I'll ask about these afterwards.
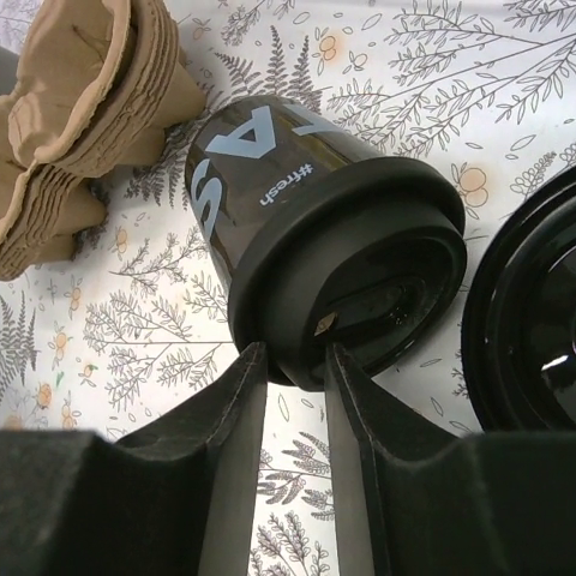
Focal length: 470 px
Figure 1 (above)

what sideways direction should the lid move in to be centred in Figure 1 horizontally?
left

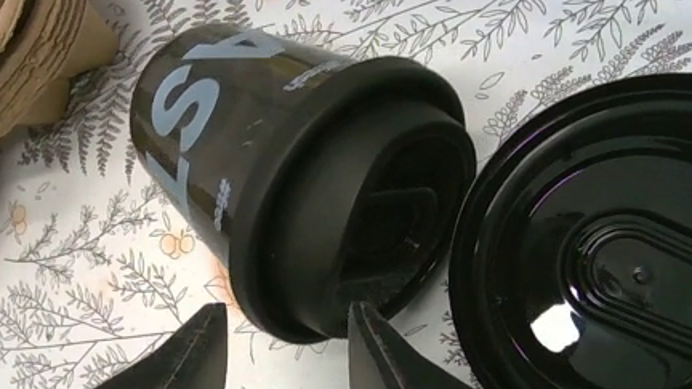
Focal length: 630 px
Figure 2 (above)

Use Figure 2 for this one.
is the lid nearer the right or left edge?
right

